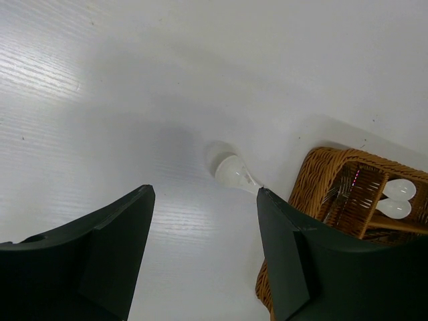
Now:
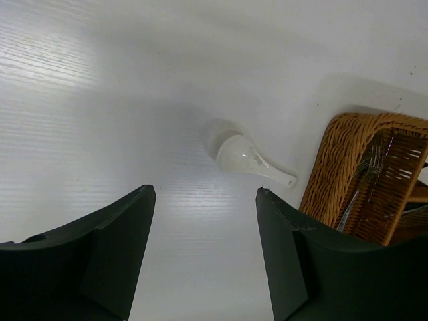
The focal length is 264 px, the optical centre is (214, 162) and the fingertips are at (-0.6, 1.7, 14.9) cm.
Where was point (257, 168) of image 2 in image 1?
[246, 185]
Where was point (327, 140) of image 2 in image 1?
[305, 167]
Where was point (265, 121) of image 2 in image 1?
[256, 146]
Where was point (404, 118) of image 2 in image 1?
[366, 154]
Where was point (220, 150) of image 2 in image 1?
[218, 167]
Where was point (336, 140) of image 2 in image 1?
[312, 168]
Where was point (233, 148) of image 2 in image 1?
[229, 166]
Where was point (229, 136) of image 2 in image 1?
[227, 156]
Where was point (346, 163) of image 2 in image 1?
[319, 187]
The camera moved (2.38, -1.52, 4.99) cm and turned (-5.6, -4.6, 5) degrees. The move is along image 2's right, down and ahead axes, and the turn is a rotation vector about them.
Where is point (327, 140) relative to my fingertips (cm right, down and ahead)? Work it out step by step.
Match in image 1: (305, 167)
Lens distortion: small
Corrected for the turn = (305, 167) rotated by (5.6, 4.6, -5) degrees = (329, 132)
Parallax in y = 132 - 140 = -8 px, too small to triangulate
Estimated depth ~ 32.3 cm
Right of the camera ~ 14.0 cm
Down from the camera ~ -2.8 cm
From the fingertips = (right, down, depth) - fingertips = (14.0, -2.8, 32.3) - (-0.6, 1.7, 14.9) = (14.6, -4.5, 17.4) cm
Would the fingertips close on that exact spot? no
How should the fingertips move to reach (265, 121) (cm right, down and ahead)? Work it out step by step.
Match in image 1: (256, 146)
Lens distortion: small
Corrected for the turn = (256, 146) rotated by (5.6, 4.6, -5) degrees = (276, 115)
Parallax in x = 276 - 265 = 11 px
Pixels from centre = 276 - 214 = 62 px
Depth = (focal length * move right - pixels from centre * move ahead) / parallax = (264 * 2.38 - 62 * 4.99) / 11 = (628.32 - 309.38) / 11 = 318.94 / 11 = 29.0 cm
Right of the camera = (x - centre x) * depth / focal length = (265 - 214) * 29.0 / 264 = 5.6 cm
Down from the camera = (y - centre y) * depth / focal length = (121 - 162) * 29.0 / 264 = -4.5 cm
From the fingertips = (right, down, depth) - fingertips = (5.6, -4.5, 29.0) - (-0.6, 1.7, 14.9) = (6.2, -6.2, 14.1) cm
Would the fingertips close on that exact spot? no
